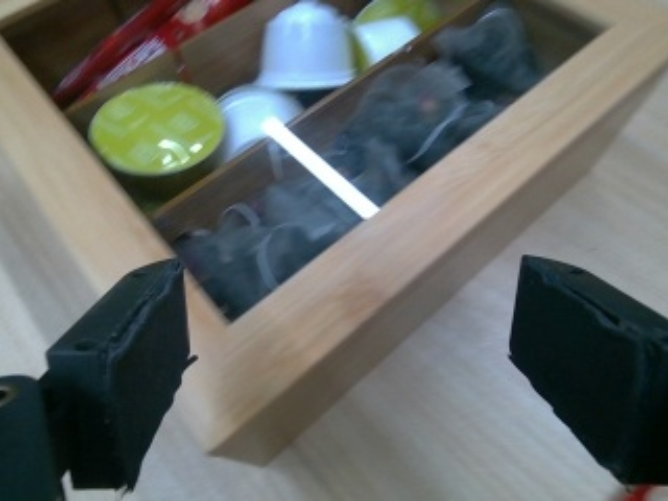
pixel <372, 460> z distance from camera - 7.4 inches
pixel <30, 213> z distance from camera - 9.7 inches
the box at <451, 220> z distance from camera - 5.7 inches
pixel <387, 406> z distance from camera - 7.8 inches
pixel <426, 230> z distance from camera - 5.6 inches
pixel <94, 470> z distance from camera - 2.5 inches
